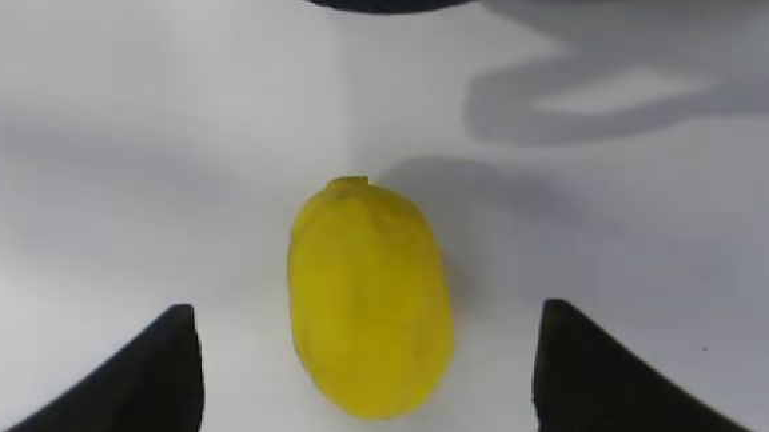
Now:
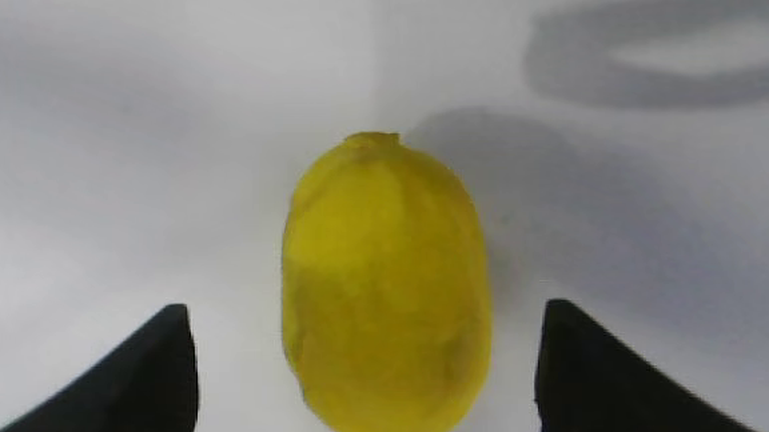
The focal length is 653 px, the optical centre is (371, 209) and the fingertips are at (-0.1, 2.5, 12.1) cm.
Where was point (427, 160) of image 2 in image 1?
[391, 194]
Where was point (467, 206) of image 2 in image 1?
[423, 224]
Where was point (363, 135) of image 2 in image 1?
[341, 179]
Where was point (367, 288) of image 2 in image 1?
[352, 291]
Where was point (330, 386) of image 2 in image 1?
[332, 369]
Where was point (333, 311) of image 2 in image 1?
[328, 311]
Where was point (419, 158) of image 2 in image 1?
[384, 192]
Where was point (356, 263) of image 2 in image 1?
[342, 273]
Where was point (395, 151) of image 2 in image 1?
[366, 189]
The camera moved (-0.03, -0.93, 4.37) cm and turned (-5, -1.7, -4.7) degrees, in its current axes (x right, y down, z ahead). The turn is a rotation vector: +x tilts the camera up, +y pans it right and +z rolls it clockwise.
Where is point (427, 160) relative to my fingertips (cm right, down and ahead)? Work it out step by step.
In image 1: (391, 194)
Lens distortion: small
With the camera's turn undone = (391, 194) rotated by (5, 1.7, 4.7) degrees = (414, 139)
Shift in y = 139 - 160 = -21 px
Pixels from centre = 139 - 209 = -70 px
Depth = (focal length * move down - pixels from centre * move ahead) / shift = (653 * (-0.93) - (-70) * 4.37) / (-21) = (-607.29 - (-305.9)) / (-21) = -301.39 / (-21) = 14.4 cm
Right of the camera = (x - centre x) * depth / focal length = (427 - 371) * 14.4 / 653 = 1.2 cm
Down from the camera = (y - centre y) * depth / focal length = (160 - 209) * 14.4 / 653 = -1.1 cm
From the fingertips = (right, down, depth) - fingertips = (1.2, -1.1, 14.4) - (-0.1, 2.5, 12.1) = (1.3, -3.6, 2.3) cm
Is that point where the fingertips would close? no
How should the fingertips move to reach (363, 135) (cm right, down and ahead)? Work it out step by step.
In image 1: (341, 179)
Lens distortion: small
With the camera's turn undone = (341, 179) rotated by (5, 1.7, 4.7) degrees = (365, 120)
Shift in y = 120 - 135 = -15 px
Pixels from centre = 120 - 209 = -89 px
Depth = (focal length * move down - pixels from centre * move ahead) / shift = (653 * (-0.93) - (-89) * 4.37) / (-15) = (-607.29 - (-388.93)) / (-15) = -218.36 / (-15) = 14.6 cm
Right of the camera = (x - centre x) * depth / focal length = (363 - 371) * 14.6 / 653 = -0.2 cm
Down from the camera = (y - centre y) * depth / focal length = (135 - 209) * 14.6 / 653 = -1.7 cm
From the fingertips = (right, down, depth) - fingertips = (-0.2, -1.7, 14.6) - (-0.1, 2.5, 12.1) = (-0.1, -4.2, 2.5) cm
Is that point where the fingertips would close? no
